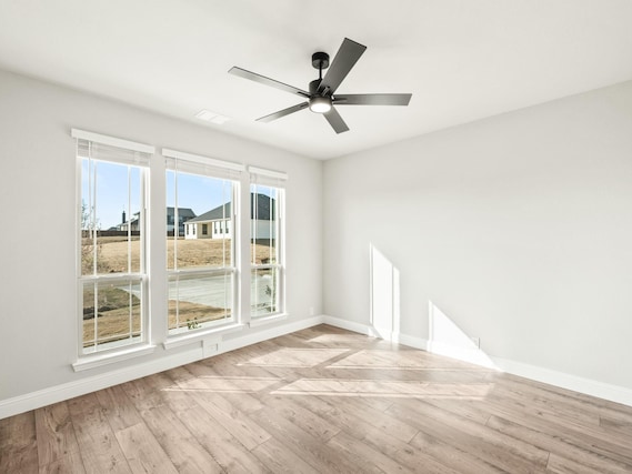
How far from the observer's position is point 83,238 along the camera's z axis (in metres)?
3.06

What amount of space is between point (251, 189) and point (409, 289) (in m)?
2.64

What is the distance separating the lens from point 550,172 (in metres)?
2.94

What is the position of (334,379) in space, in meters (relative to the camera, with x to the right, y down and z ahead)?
(0.21, 1.51, 3.19)

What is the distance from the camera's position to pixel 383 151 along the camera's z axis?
447cm

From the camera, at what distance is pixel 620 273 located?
256 cm

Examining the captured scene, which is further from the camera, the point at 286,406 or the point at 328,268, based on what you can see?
the point at 328,268

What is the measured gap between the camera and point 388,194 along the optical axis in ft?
14.5

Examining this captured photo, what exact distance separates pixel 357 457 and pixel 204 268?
2.75m

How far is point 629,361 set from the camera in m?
2.50

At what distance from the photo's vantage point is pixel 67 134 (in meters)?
2.93

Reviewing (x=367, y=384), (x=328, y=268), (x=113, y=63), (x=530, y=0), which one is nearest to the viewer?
(x=530, y=0)

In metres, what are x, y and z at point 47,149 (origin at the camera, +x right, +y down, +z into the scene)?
(-2.40, -0.78, 2.83)

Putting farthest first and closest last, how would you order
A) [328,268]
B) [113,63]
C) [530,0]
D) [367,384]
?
[328,268], [367,384], [113,63], [530,0]

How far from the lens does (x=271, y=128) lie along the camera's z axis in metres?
3.82

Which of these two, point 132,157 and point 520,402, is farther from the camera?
point 132,157

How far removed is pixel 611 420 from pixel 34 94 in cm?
558

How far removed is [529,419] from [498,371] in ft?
2.99

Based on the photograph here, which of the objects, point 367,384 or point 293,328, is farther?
point 293,328

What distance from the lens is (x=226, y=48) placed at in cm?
228

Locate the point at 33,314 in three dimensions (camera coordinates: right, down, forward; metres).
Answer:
(-2.43, 0.67, 2.74)

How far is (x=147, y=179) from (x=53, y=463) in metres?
2.53

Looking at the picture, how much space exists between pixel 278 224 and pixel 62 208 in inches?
101
